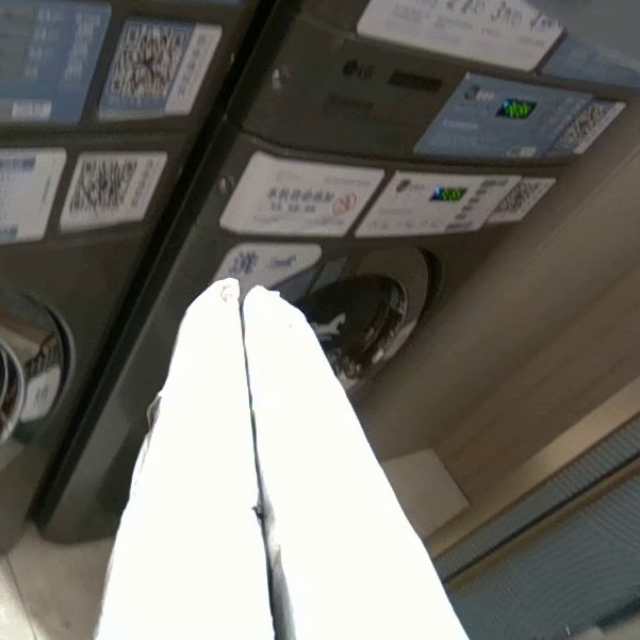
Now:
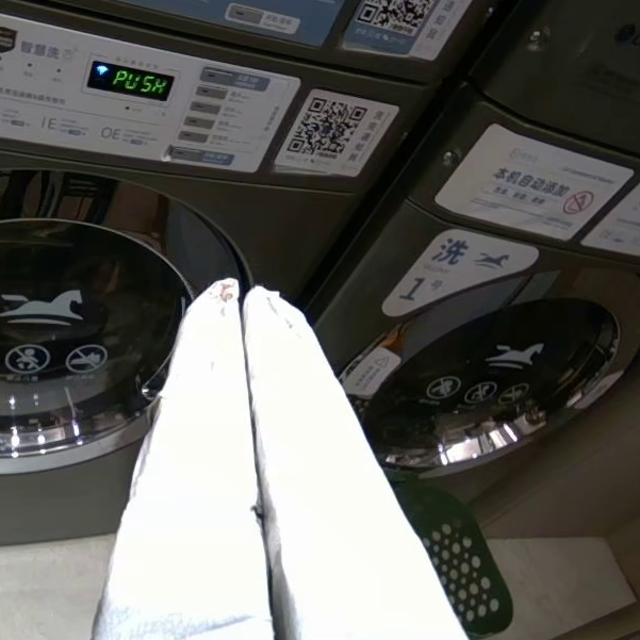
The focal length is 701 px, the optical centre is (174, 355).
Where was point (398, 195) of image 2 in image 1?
[185, 224]
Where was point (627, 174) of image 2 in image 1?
[379, 174]
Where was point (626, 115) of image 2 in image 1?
[367, 130]
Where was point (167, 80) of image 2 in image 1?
out of view
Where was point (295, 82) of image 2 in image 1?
[61, 155]
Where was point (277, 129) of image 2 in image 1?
[54, 196]
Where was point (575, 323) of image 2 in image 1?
[367, 293]
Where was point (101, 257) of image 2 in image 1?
out of view
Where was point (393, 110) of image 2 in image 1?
[162, 157]
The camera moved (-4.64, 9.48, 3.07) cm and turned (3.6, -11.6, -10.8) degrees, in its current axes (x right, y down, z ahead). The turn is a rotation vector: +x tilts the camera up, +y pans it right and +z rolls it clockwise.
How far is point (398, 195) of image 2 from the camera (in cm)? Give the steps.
Match in image 1: (185, 224)
Lens distortion: small
Without the rotation = (185, 224) rotated by (-3.6, 11.6, 10.8) degrees = (349, 284)
Shift in y = 284 - 195 = 89 px
Pixels from centre = 284 - 355 = -71 px
Depth = (focal length · move down - pixels from centre · move ahead) / shift = (701 · 9.48 - (-71) · 3.07) / 89 = (6645.48 - (-217.97)) / 89 = 6863.45 / 89 = 77.1 cm
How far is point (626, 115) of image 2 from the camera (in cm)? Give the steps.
Match in image 1: (367, 130)
Lens distortion: too large to triangulate
Estimated depth ≈ 67.8 cm
